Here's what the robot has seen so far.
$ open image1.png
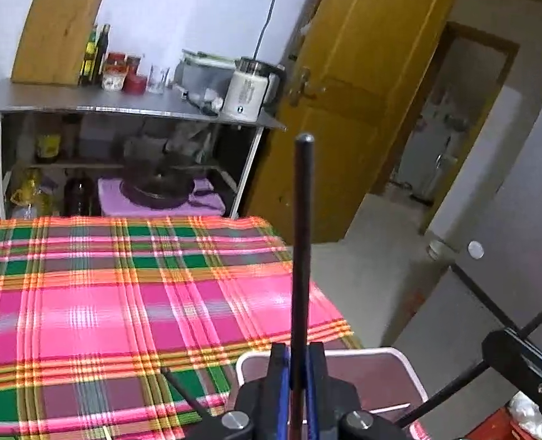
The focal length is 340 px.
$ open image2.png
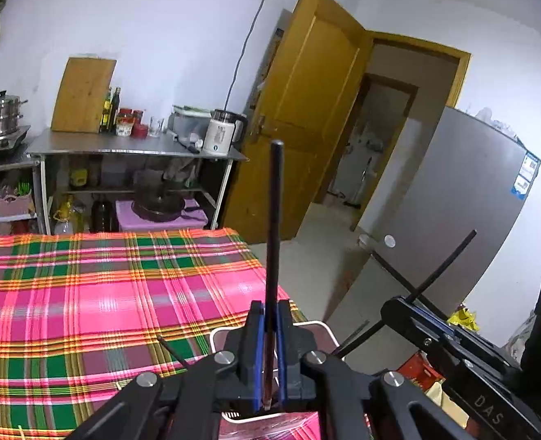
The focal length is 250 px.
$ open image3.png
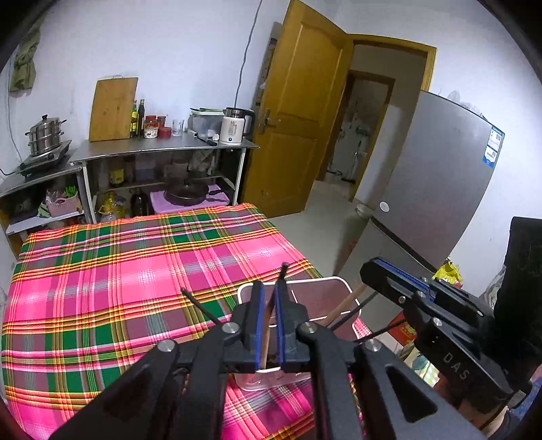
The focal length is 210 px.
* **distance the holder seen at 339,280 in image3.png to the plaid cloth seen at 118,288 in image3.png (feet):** 1.2
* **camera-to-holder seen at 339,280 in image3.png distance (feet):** 0.9
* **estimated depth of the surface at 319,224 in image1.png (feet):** 6.7
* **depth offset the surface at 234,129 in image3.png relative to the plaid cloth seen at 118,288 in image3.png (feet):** 2.8
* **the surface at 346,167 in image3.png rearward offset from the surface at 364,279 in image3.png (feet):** 11.4
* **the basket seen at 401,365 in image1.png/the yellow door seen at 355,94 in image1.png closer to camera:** basket
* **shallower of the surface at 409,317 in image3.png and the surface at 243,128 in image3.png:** surface at 409,317 in image3.png
